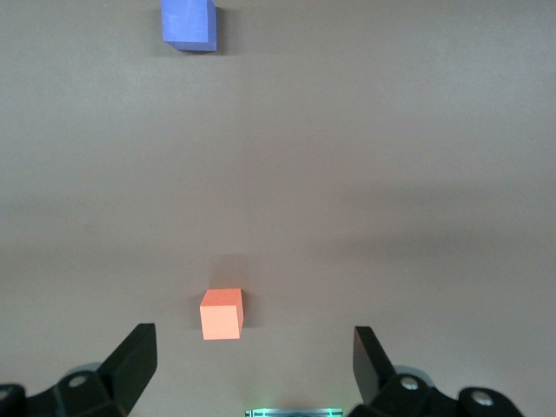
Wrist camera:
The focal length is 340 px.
The spot at [518, 251] appears at a camera distance of 58.0cm.
Seen from the camera, of the spot at [88, 396] and the spot at [381, 94] the further one is the spot at [381, 94].
The spot at [78, 73] appears at a camera distance of 50.6cm.
The spot at [138, 376] is at a depth of 13.3cm.
The direct distance between the spot at [138, 376] and the spot at [78, 73] works out to 52.6cm.
